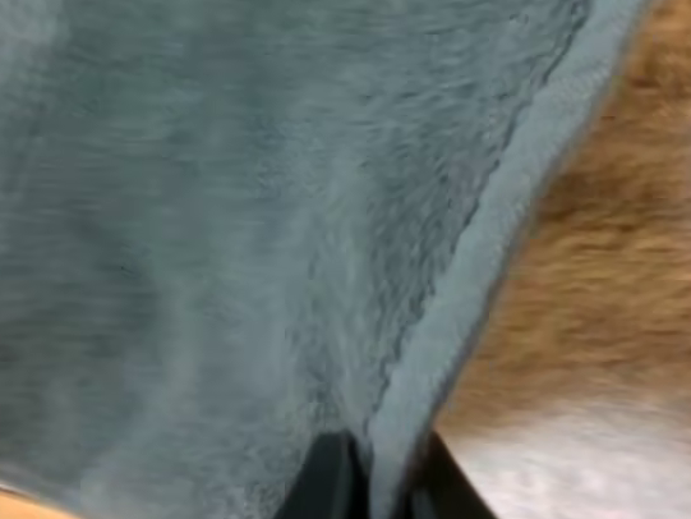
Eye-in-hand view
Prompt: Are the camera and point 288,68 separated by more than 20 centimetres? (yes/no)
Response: no

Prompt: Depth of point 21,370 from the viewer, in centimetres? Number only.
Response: 19.6

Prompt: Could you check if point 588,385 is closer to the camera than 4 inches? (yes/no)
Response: no

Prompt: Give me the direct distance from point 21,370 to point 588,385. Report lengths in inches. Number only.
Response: 5.7

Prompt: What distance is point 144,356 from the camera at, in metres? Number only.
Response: 0.184

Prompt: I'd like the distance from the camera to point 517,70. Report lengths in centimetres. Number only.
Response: 13.8

